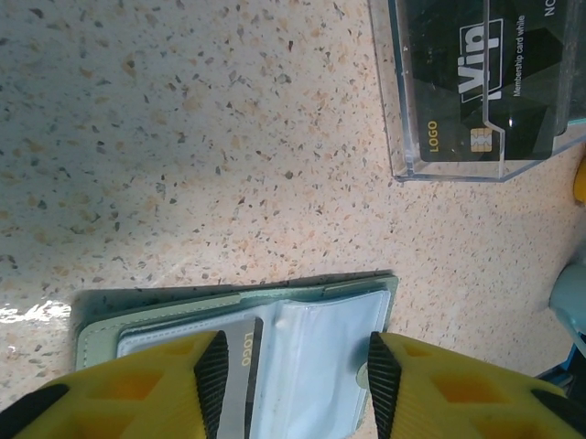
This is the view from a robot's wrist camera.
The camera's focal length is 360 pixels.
Estimate the real-world distance between point column 492, row 353 and point column 97, row 68. Report lengths in m.
=> Around 0.37 meters.
farther from camera: point column 97, row 68 than point column 392, row 21?
=> no
how far behind point column 427, row 67, depth-wise, is point column 582, row 247 in m?
=> It's 0.24 meters farther away.
